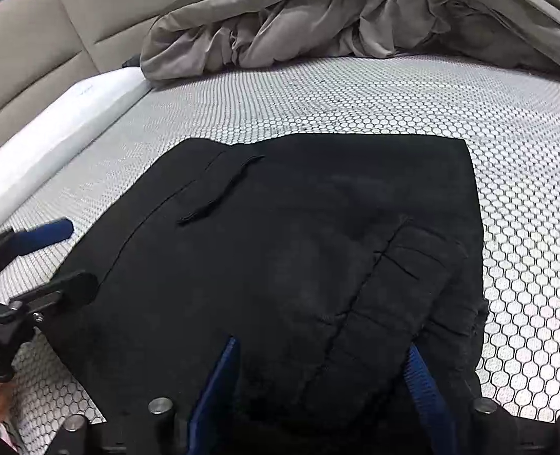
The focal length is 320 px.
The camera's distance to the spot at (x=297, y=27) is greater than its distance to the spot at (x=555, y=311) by 0.448 metres.
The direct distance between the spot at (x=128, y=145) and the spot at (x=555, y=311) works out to 0.674 metres.
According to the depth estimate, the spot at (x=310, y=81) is 0.478 metres from the camera.
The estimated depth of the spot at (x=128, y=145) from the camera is 0.566 metres.
